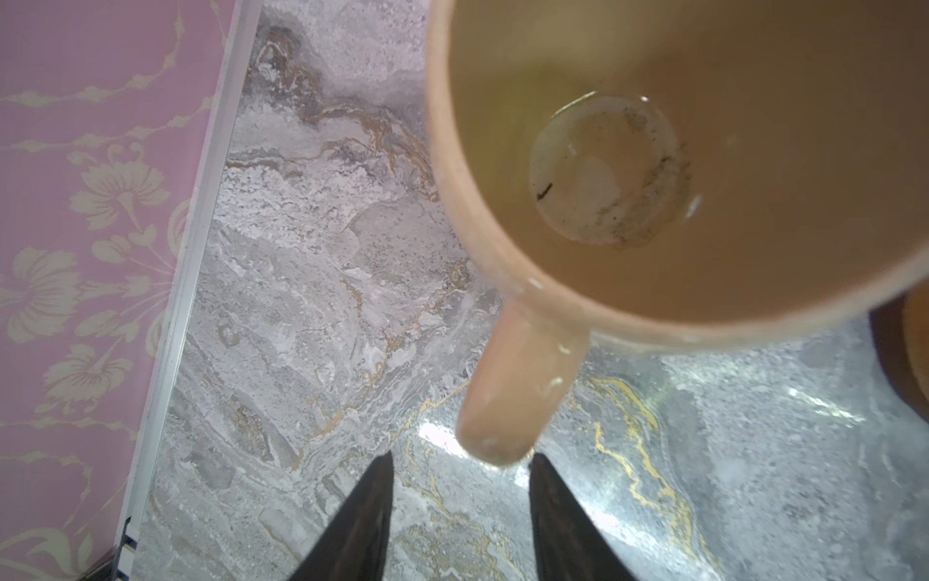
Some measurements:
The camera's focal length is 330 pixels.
fingertip-to-cream mug at (630, 178) distance: 117 mm
